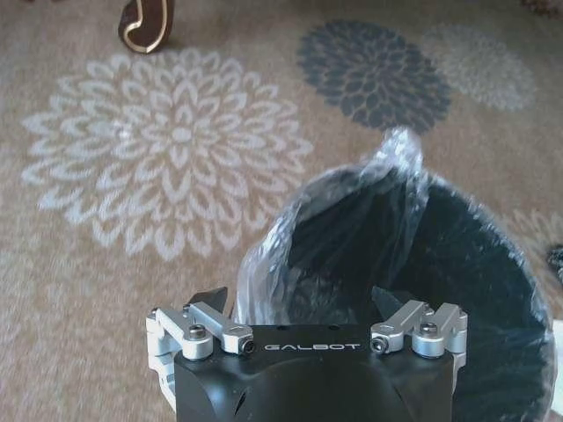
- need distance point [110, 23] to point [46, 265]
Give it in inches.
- Around 19.7 inches, point to point.
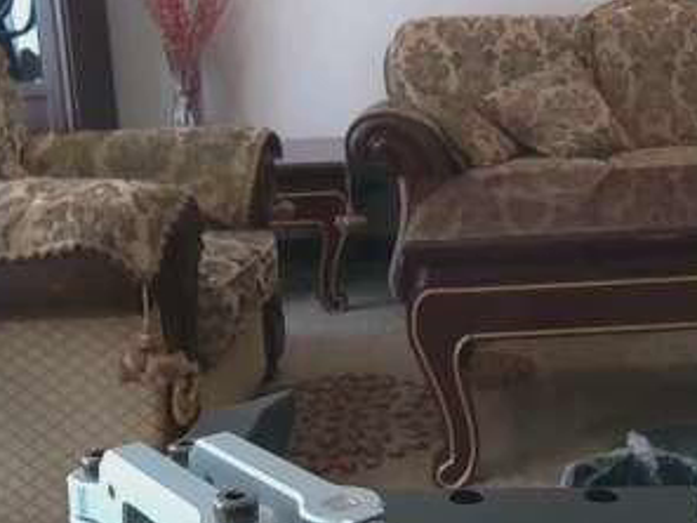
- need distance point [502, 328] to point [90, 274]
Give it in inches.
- Around 29.8 inches, point to point.
